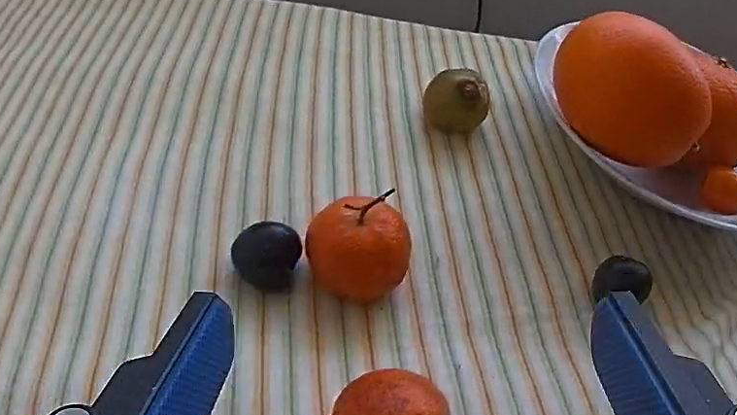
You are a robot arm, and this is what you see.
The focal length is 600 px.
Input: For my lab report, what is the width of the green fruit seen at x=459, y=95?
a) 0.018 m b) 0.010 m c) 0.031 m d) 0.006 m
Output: c)
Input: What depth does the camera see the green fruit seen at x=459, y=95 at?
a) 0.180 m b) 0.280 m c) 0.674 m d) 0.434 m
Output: b)
